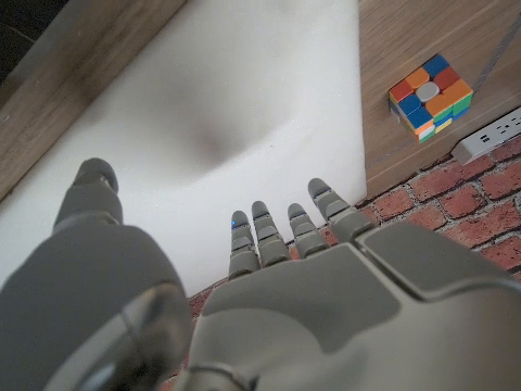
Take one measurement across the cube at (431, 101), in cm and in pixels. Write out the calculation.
Real size ≈ 6.9 cm
Opposite edges: (411, 74), (449, 124)
Size in pixels = √((449 − 411)² + (124 − 74)²) = 63 px
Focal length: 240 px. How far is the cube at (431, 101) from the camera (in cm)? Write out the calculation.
Depth = focal length × real size / size in pixels = 240 × 6.9 / 63 = 26.3 cm
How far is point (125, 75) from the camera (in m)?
0.150
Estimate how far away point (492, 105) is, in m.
0.473
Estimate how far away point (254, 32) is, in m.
0.152
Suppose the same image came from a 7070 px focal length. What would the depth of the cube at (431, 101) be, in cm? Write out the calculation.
Depth = focal length × real size / size in pixels = 7070 × 6.9 / 63 = 774.3 cm
